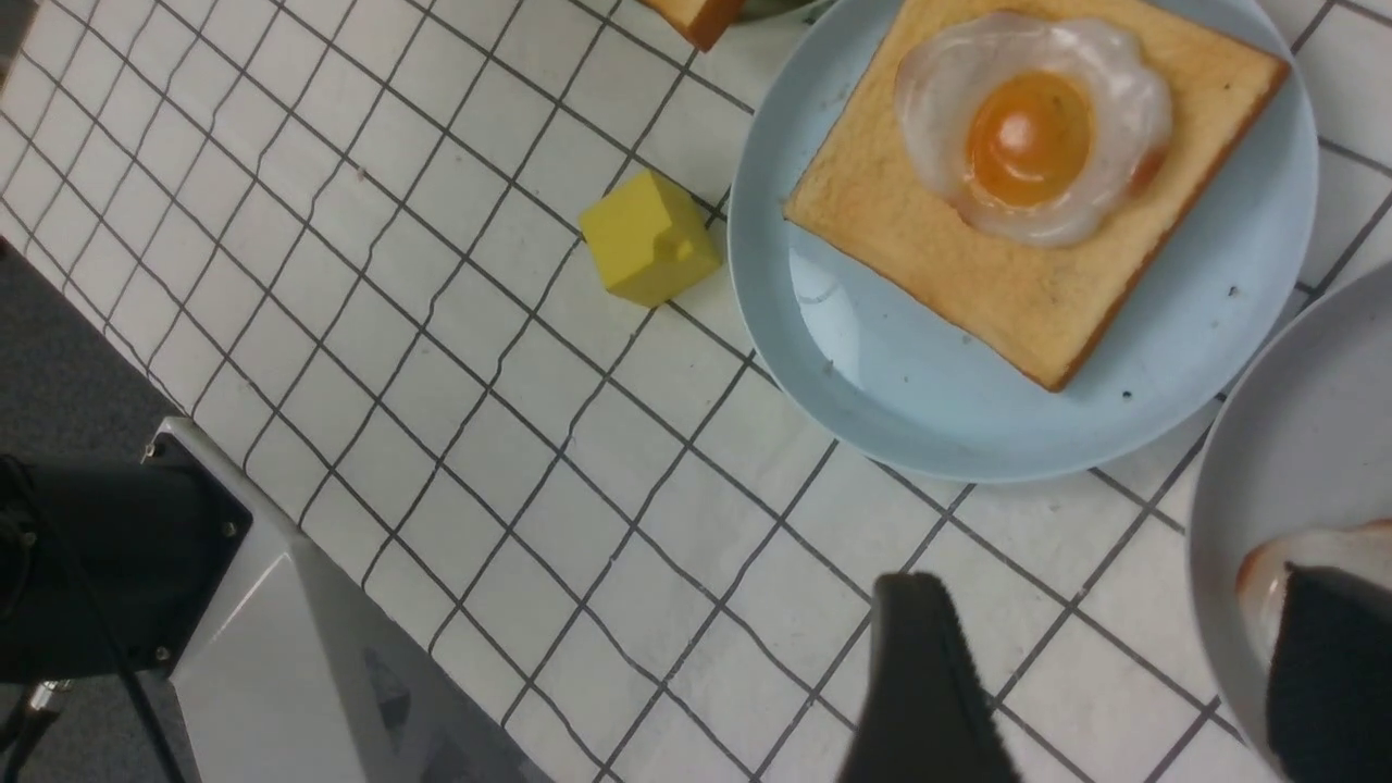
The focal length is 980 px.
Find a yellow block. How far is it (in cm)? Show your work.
Position in the image: (655, 253)
Edge pixels: (614, 189), (680, 292)
Span in pixels = √((680 − 614)² + (292 − 189)²) = 122 px
Physical span ≈ 4.7 cm
Depth = focal length × physical span / span in pixels = 980 × 4.7 / 122 = 37.8 cm
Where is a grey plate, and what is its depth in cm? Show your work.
Position in the image: (1297, 458)
Edge pixels: (1204, 456), (1351, 525)
Span in pixels = √((1351 − 1204)² + (525 − 456)²) = 162 px
Physical span ≈ 4.5 cm
Depth = focal length × physical span / span in pixels = 980 × 4.5 / 162 = 27.2 cm
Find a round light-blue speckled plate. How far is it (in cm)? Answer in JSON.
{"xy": [900, 384], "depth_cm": 35.0}
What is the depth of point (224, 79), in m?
0.54
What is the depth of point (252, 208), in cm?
52.0
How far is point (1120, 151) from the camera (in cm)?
29.4
